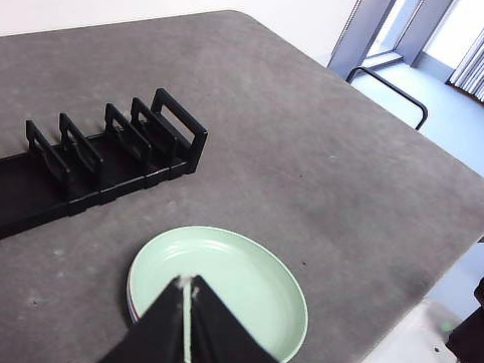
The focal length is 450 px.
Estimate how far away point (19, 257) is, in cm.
52.1
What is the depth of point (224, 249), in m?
0.592
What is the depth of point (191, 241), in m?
0.584
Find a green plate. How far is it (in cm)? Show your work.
Position in the image: (245, 274)
Endpoints: (134, 261), (306, 312)
Size in pixels = sqrt((306 - 134)^2 + (312 - 261)^2) = 179 px
True size: about 20.7 cm
Distance from the camera = focal length * true size / size in pixels = 450 * 20.7 / 179 = 52.0 cm
